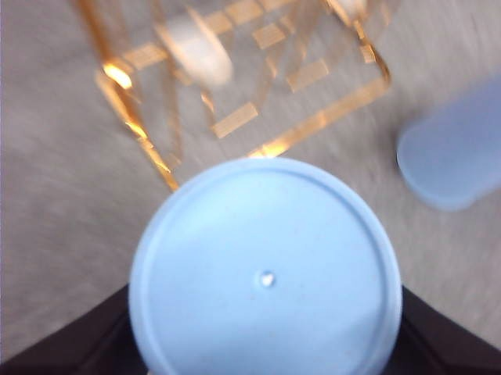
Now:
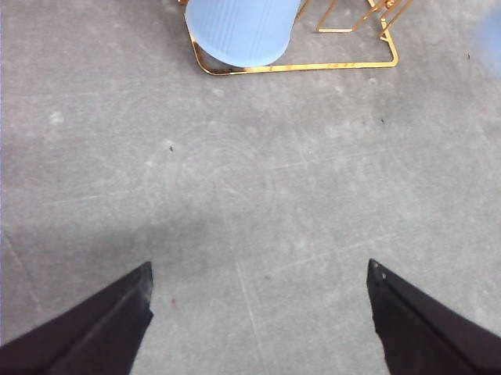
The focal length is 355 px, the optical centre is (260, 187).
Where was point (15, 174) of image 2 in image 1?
out of view
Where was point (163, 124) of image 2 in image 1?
hidden
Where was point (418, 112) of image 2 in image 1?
hidden
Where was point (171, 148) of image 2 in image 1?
hidden
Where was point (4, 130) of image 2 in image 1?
hidden
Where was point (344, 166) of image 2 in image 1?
hidden
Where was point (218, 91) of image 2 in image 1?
hidden
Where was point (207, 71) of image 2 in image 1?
hidden
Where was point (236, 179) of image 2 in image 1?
hidden
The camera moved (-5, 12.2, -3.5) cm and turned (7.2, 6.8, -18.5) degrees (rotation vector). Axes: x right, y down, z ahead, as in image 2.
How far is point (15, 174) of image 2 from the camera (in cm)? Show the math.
Match in image 1: out of view, so can't triangulate
Depth by eye ≈ 23.5 cm
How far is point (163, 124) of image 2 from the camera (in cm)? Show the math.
Match in image 1: hidden, so can't triangulate
Depth by eye ≈ 28.5 cm
